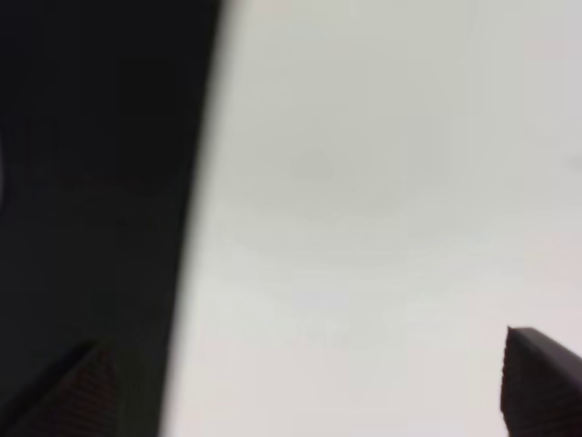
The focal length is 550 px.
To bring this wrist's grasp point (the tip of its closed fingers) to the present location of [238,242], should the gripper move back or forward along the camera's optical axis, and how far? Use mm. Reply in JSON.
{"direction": "forward", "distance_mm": 106}

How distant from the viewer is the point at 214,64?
0.686 ft

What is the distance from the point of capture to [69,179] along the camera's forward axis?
21.4 centimetres

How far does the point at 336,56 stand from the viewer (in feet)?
0.69

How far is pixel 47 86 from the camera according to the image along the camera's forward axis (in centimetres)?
20.5

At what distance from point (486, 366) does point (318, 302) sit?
0.266 ft

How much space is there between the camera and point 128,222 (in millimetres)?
220

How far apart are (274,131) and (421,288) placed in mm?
91

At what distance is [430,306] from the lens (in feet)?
0.78

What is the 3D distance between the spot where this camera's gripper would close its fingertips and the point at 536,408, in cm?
4.7

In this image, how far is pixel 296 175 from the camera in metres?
0.22

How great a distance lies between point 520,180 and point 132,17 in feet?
0.54

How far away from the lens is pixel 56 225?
8.60 inches

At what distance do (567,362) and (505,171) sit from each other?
0.433 feet

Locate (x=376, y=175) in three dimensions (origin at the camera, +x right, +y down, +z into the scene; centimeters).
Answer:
(3.4, -1.8, 22.3)

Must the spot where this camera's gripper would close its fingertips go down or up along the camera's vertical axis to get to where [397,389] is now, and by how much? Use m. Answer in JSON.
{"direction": "down", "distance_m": 0.045}

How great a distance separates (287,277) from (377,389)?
0.07 m

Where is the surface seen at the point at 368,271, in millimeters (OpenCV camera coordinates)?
(32, 22, 232)

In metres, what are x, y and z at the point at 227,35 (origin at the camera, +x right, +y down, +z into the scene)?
(-0.024, -0.068, 0.207)

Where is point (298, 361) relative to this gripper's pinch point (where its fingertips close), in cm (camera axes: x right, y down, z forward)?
(0.0, 3.2, 12.0)

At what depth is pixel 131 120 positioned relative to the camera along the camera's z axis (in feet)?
0.69
